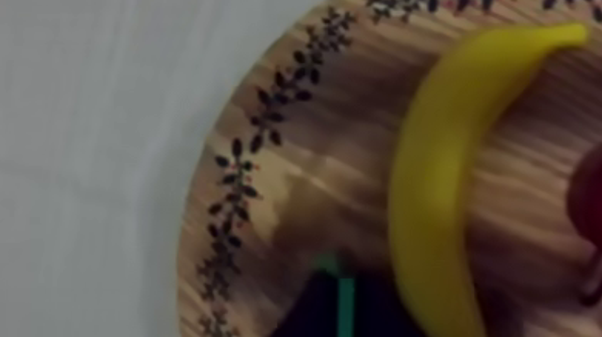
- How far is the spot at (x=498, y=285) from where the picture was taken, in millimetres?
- 241 millimetres
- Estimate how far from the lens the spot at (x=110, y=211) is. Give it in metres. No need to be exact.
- 0.32 metres
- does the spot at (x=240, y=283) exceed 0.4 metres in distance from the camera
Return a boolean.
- False
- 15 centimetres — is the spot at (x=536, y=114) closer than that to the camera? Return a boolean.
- False
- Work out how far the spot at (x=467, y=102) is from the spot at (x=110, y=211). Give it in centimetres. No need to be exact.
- 20 centimetres
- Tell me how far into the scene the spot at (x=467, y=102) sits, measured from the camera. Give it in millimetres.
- 221 millimetres
